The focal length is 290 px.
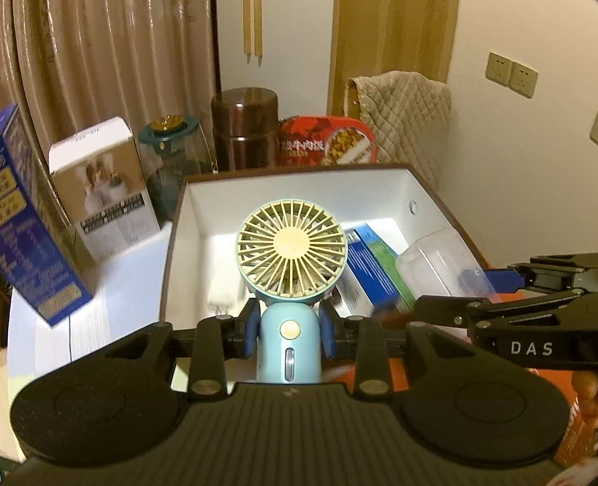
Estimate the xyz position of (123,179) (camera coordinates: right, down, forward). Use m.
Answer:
(-0.250, -0.089, 0.349)

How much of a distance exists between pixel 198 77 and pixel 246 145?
1003mm

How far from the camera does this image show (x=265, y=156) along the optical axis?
0.453 metres

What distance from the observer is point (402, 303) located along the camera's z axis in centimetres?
30.6

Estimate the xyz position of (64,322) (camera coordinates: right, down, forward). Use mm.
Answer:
(-345, 122, 307)

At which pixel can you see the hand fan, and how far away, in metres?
(291,261), 0.147 metres

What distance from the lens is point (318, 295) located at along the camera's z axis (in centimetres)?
13.9

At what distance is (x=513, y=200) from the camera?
0.728 meters

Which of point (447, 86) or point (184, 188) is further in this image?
point (447, 86)

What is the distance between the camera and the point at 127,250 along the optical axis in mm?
416

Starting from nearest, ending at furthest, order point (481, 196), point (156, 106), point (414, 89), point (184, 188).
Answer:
1. point (184, 188)
2. point (414, 89)
3. point (481, 196)
4. point (156, 106)

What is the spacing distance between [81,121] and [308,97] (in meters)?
1.007

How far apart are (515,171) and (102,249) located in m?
1.060

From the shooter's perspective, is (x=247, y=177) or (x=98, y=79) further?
(x=98, y=79)

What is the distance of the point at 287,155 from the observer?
53.1cm

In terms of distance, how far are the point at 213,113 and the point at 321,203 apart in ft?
0.724

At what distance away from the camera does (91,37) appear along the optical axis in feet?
2.314

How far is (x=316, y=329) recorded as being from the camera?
0.427ft
